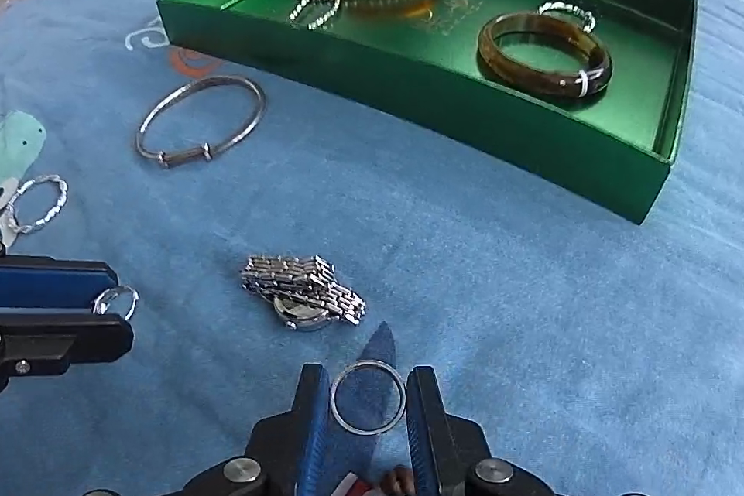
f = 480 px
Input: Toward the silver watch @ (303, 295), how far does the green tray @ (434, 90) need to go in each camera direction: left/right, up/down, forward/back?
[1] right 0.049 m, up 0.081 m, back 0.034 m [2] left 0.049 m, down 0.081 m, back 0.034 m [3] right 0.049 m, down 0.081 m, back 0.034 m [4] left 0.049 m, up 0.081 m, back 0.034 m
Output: [2]
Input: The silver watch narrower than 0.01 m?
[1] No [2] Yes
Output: [1]
